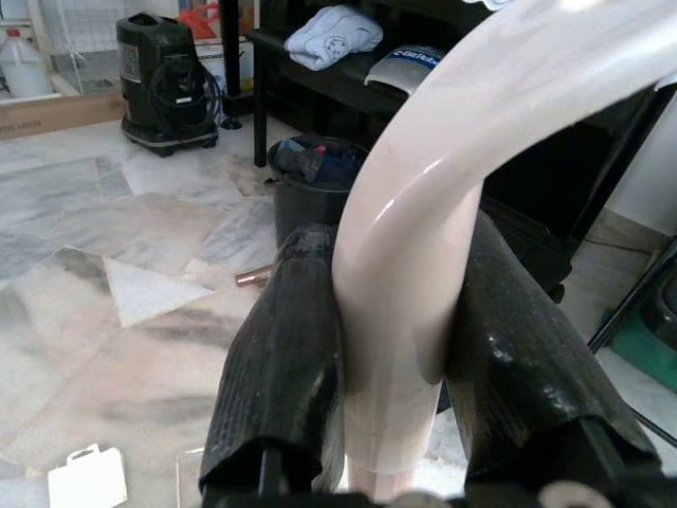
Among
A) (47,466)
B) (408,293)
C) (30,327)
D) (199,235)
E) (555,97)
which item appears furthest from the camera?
(199,235)

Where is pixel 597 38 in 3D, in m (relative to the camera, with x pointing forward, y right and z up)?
(0.078, 0.047, 0.038)

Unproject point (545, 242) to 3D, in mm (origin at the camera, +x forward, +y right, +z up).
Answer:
(937, 450, 5)

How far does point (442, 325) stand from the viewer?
6.6 cm

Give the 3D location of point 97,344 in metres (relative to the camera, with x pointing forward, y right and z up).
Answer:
(0.866, -0.493, -0.202)

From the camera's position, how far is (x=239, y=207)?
1.28 meters

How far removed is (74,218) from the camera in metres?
1.15

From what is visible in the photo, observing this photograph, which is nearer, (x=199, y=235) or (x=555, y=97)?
(x=555, y=97)

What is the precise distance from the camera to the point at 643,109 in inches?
32.38

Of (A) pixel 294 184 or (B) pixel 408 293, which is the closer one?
(B) pixel 408 293

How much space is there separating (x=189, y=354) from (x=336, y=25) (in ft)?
2.83

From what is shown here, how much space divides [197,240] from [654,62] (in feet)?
3.79

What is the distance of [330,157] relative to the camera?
102.5 cm

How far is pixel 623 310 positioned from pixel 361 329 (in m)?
0.86

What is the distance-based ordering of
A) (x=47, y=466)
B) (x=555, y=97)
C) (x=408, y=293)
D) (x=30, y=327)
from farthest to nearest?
(x=30, y=327) > (x=47, y=466) > (x=555, y=97) > (x=408, y=293)

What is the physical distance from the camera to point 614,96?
82 mm

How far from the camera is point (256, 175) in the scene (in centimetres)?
144.5

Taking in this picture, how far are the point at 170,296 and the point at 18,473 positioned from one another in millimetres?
408

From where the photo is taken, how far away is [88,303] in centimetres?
93.9

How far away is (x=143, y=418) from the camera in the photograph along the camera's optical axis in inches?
30.04

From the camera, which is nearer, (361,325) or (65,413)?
(361,325)

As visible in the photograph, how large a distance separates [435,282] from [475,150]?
0.131 feet

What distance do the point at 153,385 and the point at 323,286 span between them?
0.86 meters
